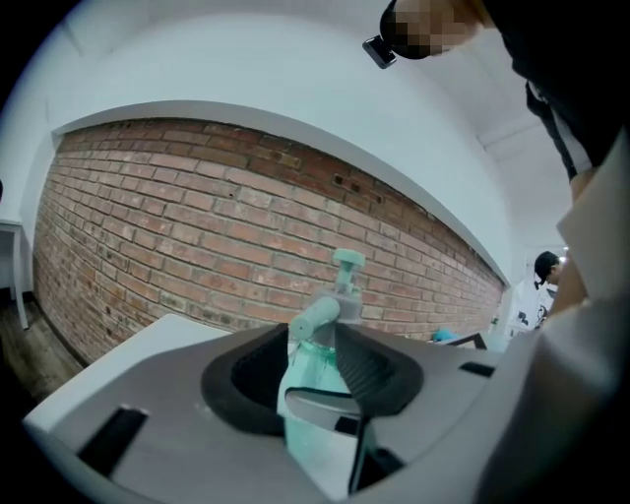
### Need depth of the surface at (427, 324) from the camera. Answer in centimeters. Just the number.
67.9

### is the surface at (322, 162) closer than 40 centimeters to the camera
nope

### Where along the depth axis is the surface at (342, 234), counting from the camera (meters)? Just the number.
0.532

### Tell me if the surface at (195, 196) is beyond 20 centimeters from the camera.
yep

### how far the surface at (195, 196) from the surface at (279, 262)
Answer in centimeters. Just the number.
36.1

